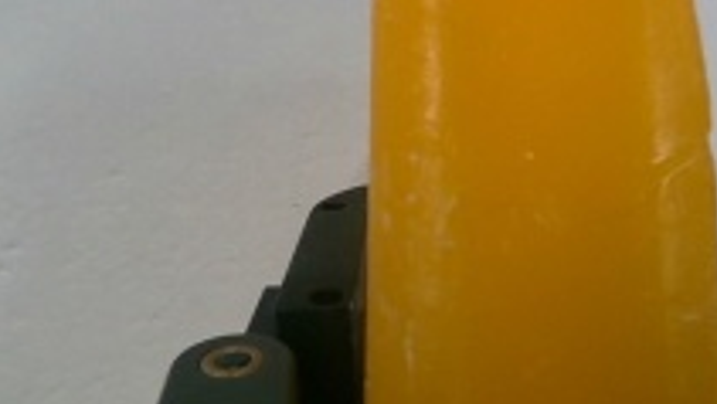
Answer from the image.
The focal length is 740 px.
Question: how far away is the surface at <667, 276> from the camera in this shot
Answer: ~2.7 inches.

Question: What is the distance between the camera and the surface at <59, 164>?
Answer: ~6.1 inches.

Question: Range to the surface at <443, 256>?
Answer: ~2.8 inches.

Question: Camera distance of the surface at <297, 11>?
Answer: ~6.4 inches.

